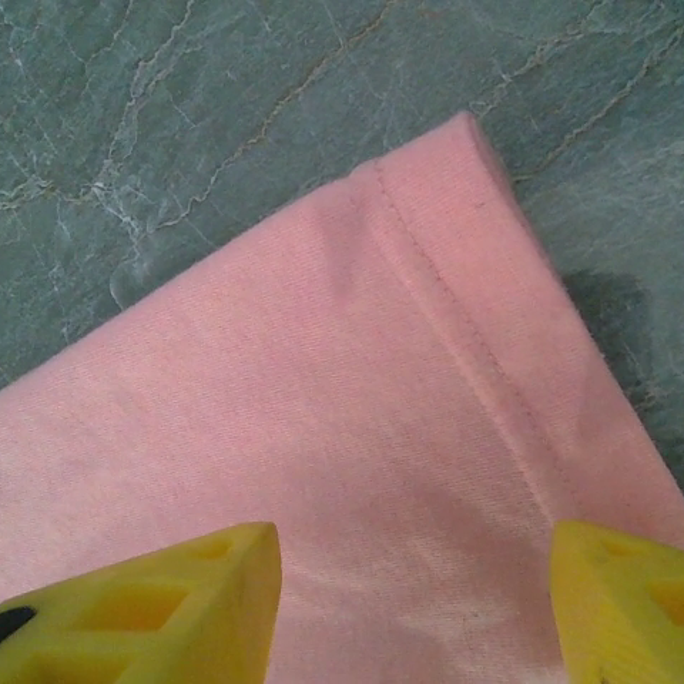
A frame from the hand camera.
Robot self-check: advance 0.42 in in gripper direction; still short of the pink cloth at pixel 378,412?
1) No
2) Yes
2) Yes

